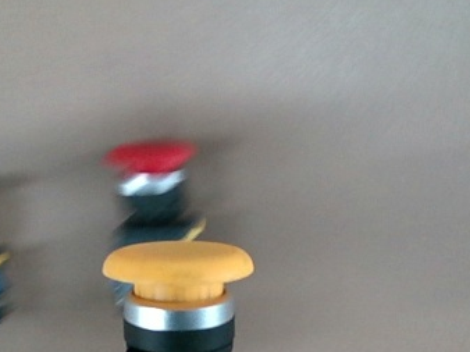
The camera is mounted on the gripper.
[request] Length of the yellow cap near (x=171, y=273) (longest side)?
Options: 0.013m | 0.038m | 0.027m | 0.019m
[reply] 0.038m
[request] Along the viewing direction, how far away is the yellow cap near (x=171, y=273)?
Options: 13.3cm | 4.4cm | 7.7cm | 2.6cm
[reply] 13.3cm
